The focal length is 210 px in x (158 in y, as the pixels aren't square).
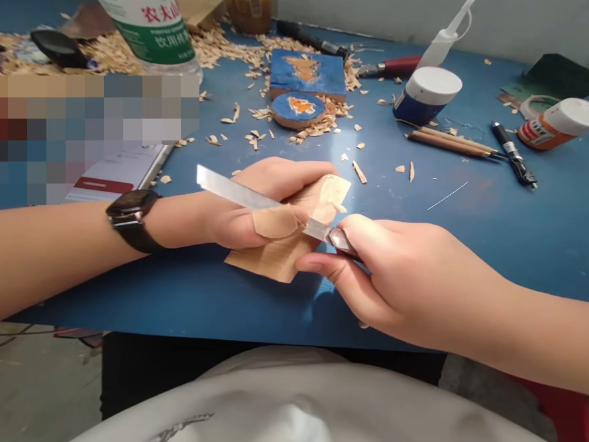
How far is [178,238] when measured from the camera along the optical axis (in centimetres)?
15.0

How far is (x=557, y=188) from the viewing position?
0.24 meters

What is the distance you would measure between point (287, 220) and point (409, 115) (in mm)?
290

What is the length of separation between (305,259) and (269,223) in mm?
38

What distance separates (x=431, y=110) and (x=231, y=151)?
0.849ft

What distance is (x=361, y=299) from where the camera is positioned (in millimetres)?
107

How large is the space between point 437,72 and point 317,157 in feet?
0.65

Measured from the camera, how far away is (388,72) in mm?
300

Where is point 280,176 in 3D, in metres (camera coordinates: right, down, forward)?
(-0.008, -0.038, 0.135)

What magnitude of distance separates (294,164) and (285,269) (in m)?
0.09

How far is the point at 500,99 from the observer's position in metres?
0.30

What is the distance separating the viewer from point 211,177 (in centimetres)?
10.7

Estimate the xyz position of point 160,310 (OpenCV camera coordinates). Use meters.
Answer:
(-0.107, 0.097, 0.182)

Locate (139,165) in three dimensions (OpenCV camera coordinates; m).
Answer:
(-0.149, -0.072, 0.219)

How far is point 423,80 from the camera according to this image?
223mm

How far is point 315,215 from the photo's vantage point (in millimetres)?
126

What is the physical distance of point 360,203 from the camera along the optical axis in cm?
21.9
